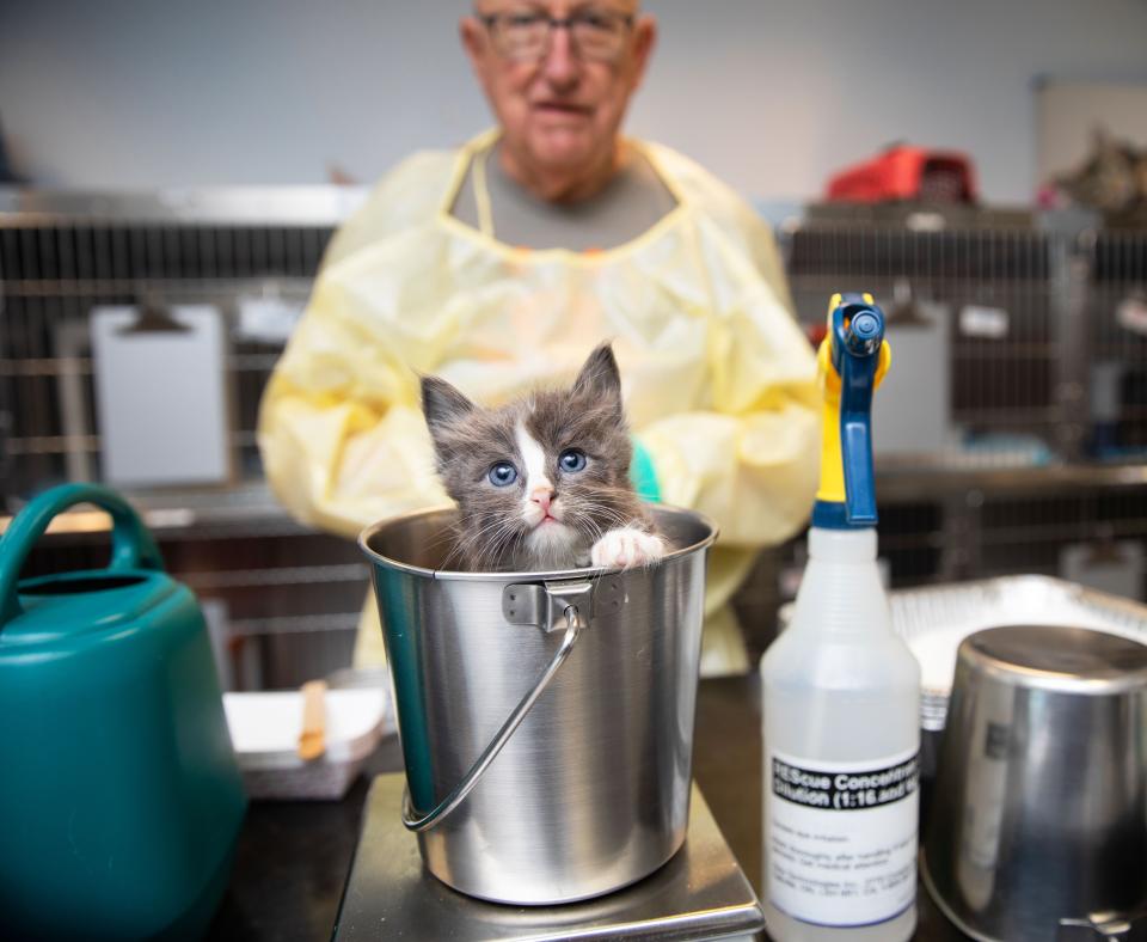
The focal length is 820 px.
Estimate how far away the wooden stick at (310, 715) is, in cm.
67.8
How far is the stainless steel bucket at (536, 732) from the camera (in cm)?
40.4
